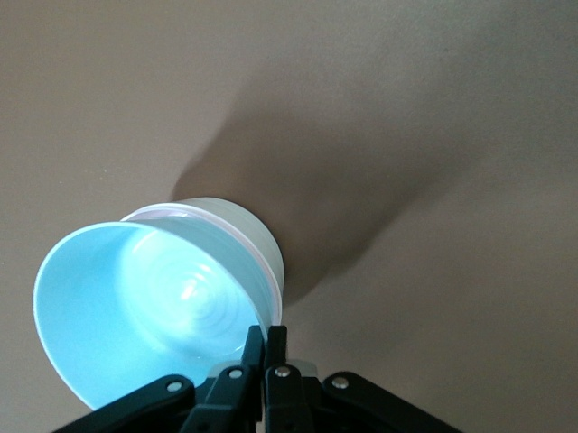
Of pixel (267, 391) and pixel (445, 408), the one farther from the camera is pixel (445, 408).
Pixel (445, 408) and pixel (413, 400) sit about 23 mm from each other.
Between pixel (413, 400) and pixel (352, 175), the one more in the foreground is pixel (352, 175).
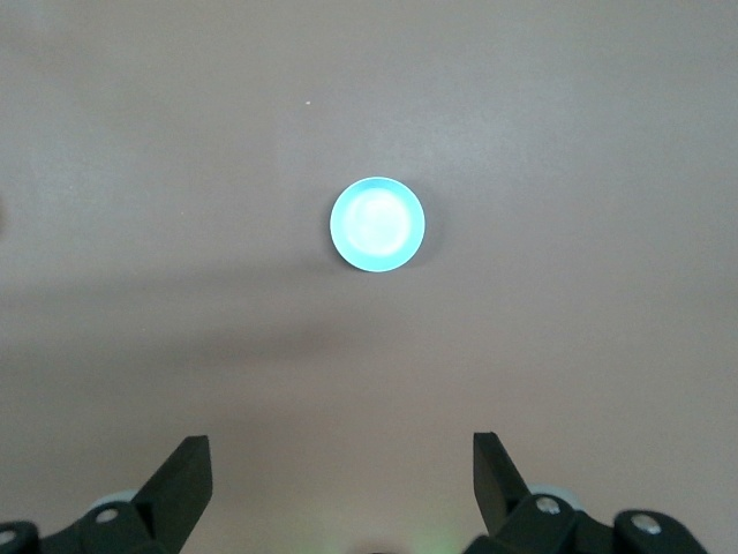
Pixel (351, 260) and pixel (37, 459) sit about 575 mm from each other.
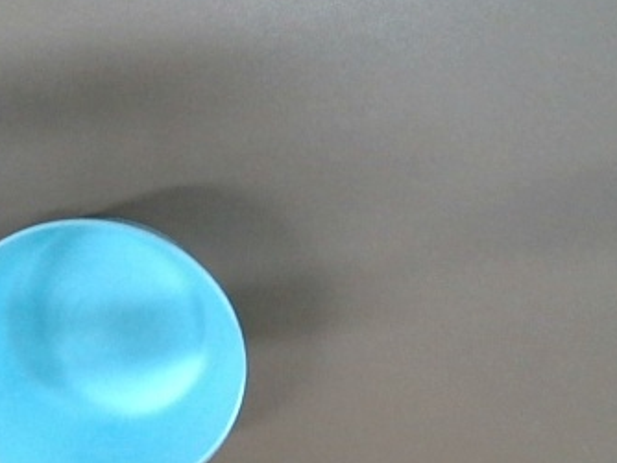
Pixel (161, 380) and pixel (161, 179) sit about 93 mm from each other.
